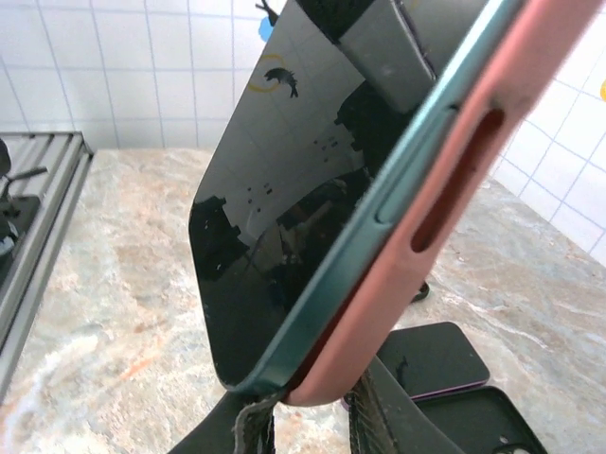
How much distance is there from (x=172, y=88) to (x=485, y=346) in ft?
2.060

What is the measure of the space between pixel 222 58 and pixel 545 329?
0.633 m

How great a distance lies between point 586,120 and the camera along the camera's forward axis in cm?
54.1

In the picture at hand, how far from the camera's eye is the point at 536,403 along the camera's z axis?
1.106ft

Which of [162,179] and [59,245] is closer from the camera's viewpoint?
[59,245]

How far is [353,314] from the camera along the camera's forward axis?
6.0 cm

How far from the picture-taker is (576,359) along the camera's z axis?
15.02 inches

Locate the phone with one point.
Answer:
(283,217)

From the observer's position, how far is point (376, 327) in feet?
0.205

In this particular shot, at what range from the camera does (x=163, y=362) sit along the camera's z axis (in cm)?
33.0

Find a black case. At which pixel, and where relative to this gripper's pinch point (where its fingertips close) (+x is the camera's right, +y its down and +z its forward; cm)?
(473, 420), offset (14.1, 13.1, 21.9)

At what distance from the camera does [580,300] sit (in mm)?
456

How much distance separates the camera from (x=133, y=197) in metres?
0.526

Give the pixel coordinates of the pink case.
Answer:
[446,189]

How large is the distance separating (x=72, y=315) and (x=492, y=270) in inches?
19.33

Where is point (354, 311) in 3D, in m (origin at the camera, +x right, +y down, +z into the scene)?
(0.008, 0.013, 0.059)

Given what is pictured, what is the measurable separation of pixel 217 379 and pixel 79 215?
1.016 ft

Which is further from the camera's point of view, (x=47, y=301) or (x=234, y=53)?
(x=234, y=53)

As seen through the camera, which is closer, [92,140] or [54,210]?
[54,210]

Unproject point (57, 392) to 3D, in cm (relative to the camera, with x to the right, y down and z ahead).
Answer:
(-20.3, 13.5, 29.9)
